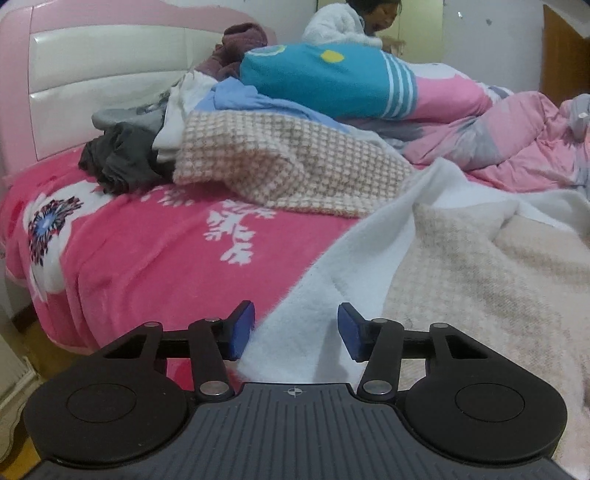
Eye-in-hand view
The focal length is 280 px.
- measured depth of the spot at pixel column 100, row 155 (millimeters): 291
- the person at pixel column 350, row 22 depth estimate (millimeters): 728
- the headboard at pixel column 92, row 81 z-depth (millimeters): 547
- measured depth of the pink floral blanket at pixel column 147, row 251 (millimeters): 207
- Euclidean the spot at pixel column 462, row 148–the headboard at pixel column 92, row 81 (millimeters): 1044
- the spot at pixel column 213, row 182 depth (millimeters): 338
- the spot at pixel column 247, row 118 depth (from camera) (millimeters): 313
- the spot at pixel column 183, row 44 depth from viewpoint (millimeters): 780
